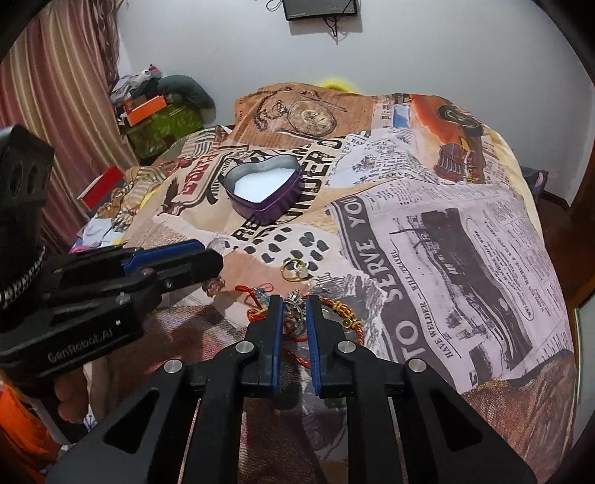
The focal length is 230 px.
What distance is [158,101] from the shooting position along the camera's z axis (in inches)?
42.97

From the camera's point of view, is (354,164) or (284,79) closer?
(354,164)

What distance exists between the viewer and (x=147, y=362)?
11.5cm

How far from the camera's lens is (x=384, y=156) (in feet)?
1.00

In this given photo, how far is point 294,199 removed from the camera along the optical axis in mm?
279

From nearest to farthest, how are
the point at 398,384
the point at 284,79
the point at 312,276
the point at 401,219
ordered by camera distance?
1. the point at 398,384
2. the point at 312,276
3. the point at 401,219
4. the point at 284,79

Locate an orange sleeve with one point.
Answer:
[22,428]

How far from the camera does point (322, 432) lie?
7.6 cm

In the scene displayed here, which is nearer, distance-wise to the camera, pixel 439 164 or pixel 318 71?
pixel 439 164

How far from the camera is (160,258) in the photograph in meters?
0.13

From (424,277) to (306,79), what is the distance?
1450 mm

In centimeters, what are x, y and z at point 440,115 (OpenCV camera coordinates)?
(42.2, -36.7, 46.6)

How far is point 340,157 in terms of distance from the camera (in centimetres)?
33.0

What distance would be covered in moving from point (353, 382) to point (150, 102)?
5.501ft

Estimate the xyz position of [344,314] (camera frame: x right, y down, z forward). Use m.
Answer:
(0.034, 0.042, 0.135)

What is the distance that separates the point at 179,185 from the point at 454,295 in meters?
0.40

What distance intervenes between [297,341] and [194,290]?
8.9cm

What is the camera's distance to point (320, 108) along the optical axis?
554mm
